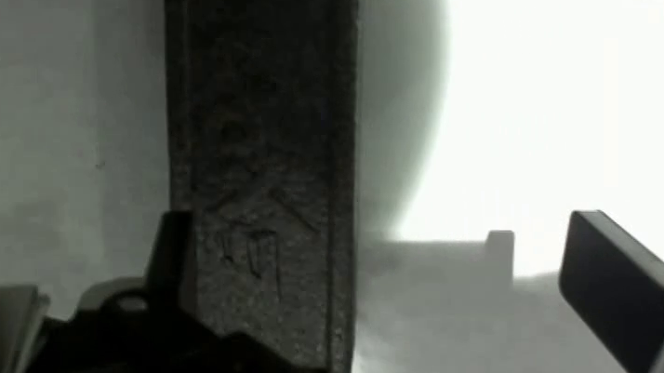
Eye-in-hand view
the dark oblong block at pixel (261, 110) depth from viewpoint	175 millimeters
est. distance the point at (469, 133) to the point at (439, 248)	35 millimeters
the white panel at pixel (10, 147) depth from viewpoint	211 millimeters
